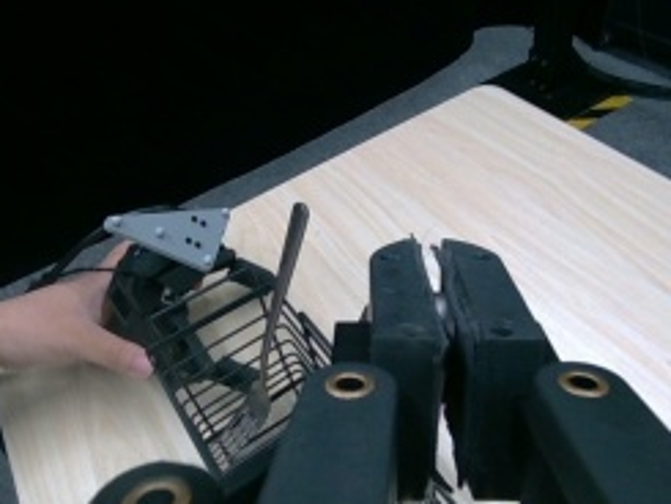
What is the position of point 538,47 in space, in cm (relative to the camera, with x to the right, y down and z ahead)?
(57.1, -57.5, 163.2)

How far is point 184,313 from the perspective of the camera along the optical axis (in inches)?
17.44

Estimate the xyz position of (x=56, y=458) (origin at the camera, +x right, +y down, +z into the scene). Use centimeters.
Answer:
(-20.4, 15.2, 45.1)

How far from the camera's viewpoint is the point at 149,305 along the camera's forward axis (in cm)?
42.3

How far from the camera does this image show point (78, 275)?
45.5 cm

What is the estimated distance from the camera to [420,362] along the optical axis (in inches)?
3.07

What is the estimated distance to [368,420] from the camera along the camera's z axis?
0.065 meters

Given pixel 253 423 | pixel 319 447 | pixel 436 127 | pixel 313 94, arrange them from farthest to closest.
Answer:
pixel 313 94
pixel 436 127
pixel 253 423
pixel 319 447

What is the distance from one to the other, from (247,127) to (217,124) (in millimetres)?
76

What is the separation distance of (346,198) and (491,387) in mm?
526

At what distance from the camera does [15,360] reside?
428 millimetres

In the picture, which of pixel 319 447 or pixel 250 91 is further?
pixel 250 91

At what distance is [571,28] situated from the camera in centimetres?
157.5

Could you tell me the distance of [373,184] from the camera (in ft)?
1.991

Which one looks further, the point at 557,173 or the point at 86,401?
the point at 557,173

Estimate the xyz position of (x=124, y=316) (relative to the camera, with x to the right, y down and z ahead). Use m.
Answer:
(-0.148, 0.045, 0.432)

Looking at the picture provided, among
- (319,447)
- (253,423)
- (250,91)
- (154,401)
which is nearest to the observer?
(319,447)

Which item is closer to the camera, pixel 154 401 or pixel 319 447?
pixel 319 447

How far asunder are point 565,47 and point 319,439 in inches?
69.80

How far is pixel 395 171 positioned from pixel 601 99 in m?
1.277

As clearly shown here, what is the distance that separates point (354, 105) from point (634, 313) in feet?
3.761

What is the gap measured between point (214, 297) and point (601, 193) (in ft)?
1.211

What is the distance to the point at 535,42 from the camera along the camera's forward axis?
1.626m
